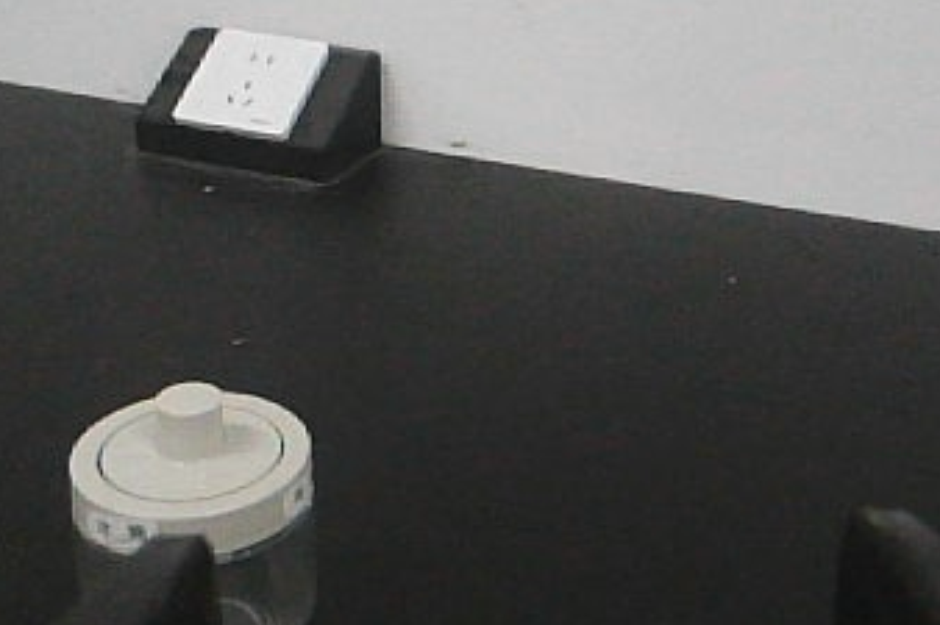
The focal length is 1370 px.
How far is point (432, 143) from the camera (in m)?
0.989
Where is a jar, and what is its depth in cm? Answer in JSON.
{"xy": [204, 462], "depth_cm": 46.4}
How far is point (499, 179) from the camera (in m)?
0.942
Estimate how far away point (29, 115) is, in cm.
102.9
